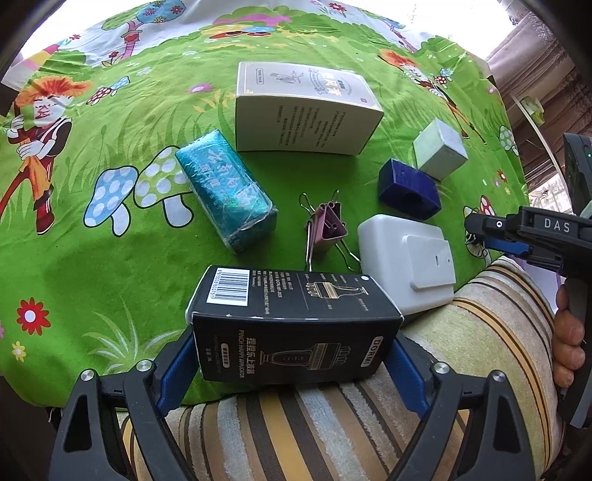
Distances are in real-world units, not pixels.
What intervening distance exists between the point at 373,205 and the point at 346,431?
0.478ft

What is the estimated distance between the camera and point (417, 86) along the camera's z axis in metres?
0.253

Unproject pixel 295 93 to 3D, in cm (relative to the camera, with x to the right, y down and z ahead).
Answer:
(0.2, -9.6, 11.0)

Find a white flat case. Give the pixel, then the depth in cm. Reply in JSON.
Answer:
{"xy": [403, 259], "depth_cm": 12.1}

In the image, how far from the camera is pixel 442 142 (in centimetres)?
14.4

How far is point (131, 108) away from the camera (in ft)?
0.472

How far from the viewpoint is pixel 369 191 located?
162 millimetres

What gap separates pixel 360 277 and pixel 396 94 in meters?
0.269

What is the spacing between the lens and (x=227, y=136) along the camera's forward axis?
15.1 cm

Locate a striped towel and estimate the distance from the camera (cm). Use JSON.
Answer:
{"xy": [296, 426], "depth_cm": 8.2}

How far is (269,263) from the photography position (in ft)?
0.434

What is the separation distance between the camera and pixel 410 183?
0.141 metres

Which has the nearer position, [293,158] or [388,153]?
[293,158]

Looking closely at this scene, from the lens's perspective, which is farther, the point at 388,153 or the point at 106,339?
the point at 388,153

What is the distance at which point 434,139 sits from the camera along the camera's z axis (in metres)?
0.155

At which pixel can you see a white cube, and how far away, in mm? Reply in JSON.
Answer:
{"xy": [440, 150], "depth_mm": 149}

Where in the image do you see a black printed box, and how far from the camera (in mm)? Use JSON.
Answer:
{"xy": [296, 318], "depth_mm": 80}

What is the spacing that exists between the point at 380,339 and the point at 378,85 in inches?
11.68

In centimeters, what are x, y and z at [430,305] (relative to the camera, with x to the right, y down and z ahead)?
(9.2, 3.3, 12.8)

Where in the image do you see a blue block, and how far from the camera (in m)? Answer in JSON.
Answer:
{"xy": [407, 189], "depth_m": 0.139}

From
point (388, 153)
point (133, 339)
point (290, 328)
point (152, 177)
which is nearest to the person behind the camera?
point (290, 328)

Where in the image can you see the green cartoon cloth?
(93,281)
